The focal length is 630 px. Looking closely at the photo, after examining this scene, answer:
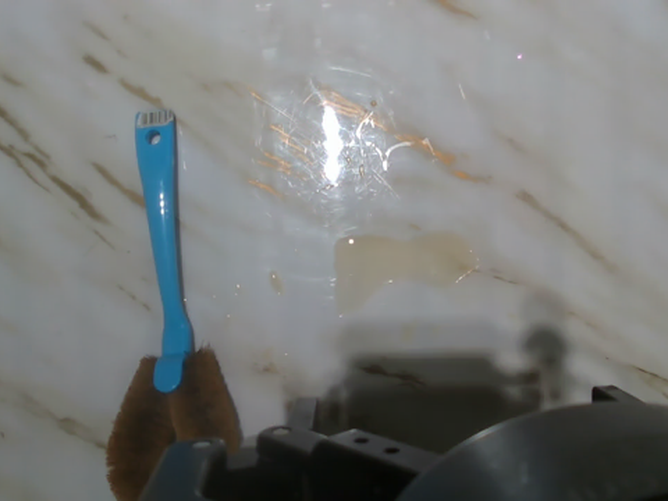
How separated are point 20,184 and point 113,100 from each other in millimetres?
85

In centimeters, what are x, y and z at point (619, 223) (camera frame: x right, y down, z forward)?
(19.1, -1.8, 42.0)

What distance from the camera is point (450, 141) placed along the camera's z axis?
0.423 metres

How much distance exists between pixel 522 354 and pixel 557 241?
0.079 meters

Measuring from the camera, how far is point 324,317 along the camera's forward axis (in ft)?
1.397

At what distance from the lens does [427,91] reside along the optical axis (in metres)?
0.424

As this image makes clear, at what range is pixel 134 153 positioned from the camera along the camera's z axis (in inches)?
16.84

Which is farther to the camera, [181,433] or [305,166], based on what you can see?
[305,166]

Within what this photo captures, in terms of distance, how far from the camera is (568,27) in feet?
1.376

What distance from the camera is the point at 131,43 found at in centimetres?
42.6

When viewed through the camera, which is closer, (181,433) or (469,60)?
(181,433)

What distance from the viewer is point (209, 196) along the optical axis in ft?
1.403

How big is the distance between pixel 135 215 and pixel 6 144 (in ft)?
0.324

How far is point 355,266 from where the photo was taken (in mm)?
426

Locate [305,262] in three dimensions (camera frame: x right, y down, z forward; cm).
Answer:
(-1.9, 0.8, 42.6)

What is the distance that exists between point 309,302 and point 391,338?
6.1 cm

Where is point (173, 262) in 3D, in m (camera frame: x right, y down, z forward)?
(-0.106, 0.008, 0.418)

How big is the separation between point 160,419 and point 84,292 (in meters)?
0.105

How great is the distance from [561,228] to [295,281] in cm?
18.2

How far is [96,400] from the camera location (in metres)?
0.431
